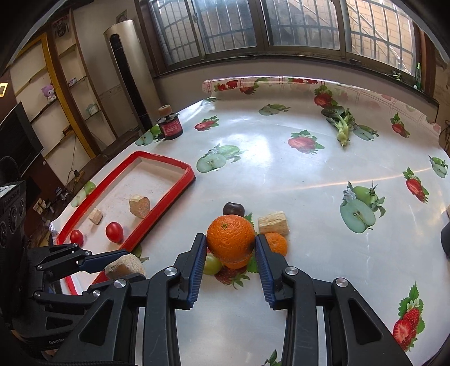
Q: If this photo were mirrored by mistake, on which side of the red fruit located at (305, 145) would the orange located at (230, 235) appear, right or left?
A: right
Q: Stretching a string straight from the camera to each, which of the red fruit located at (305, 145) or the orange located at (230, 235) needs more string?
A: the red fruit
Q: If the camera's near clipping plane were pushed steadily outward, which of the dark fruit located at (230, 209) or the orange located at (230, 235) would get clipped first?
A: the orange
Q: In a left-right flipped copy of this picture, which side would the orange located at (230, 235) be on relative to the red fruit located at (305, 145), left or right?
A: right
